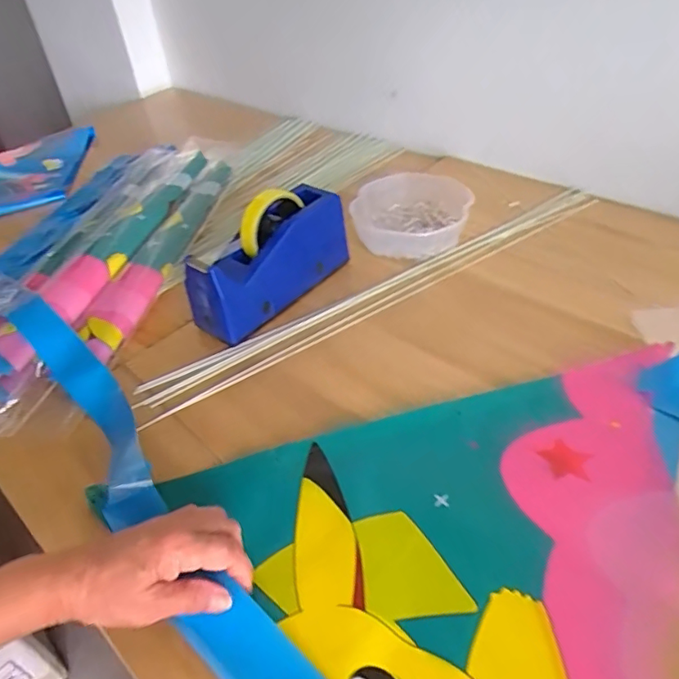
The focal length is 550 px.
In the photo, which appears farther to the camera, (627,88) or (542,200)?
(627,88)

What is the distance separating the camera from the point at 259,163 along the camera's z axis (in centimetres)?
95.7

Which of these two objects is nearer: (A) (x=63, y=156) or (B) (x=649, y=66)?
(A) (x=63, y=156)

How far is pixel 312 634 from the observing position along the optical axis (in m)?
0.38

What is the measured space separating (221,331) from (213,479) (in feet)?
0.57

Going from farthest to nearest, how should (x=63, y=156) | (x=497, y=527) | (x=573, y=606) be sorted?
(x=63, y=156) > (x=497, y=527) > (x=573, y=606)

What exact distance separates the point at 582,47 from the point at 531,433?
1.64m

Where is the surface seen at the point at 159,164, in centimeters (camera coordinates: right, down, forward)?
(-30.6, -29.6, 94.0)

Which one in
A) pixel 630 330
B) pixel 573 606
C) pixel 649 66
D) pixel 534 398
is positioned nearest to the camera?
pixel 573 606

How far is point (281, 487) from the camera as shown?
18.04 inches

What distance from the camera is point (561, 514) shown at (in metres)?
0.43

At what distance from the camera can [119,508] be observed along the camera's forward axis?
1.362 ft

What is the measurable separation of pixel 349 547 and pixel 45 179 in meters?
0.96

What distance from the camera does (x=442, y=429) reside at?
487mm

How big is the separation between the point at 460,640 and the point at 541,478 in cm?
14.8

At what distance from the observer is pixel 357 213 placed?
75.2cm

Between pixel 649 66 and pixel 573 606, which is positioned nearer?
pixel 573 606

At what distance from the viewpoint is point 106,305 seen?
65.9 centimetres

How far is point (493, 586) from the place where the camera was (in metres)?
0.39

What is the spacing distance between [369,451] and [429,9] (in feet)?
4.76

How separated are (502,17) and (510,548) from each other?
1.61 m

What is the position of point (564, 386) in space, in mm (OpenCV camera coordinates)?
(208, 43, 512)

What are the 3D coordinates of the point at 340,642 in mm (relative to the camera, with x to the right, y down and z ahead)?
(1, 204, 373)
